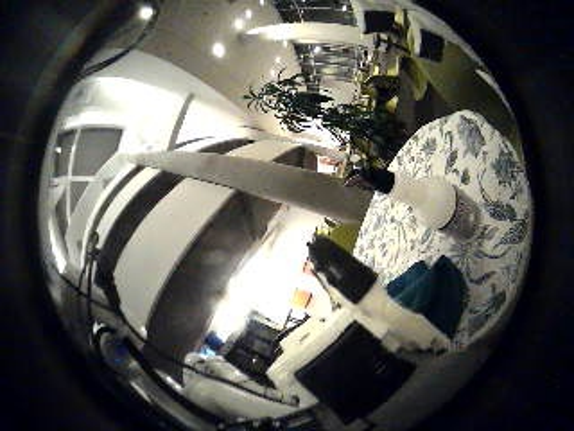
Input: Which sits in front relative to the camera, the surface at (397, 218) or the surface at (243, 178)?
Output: the surface at (397, 218)
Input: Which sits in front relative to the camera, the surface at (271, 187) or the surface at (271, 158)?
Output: the surface at (271, 187)
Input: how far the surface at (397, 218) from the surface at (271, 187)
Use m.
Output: 1.73 m
